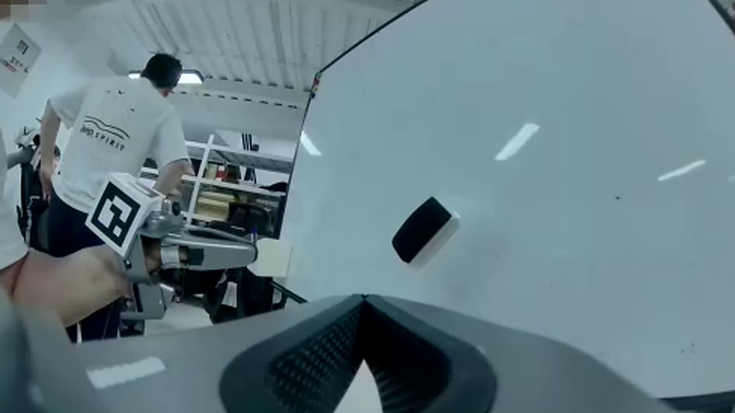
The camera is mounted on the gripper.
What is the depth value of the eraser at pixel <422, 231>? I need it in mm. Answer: 369
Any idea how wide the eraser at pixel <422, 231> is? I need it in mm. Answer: 72
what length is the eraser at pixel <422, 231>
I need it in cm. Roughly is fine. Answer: 12
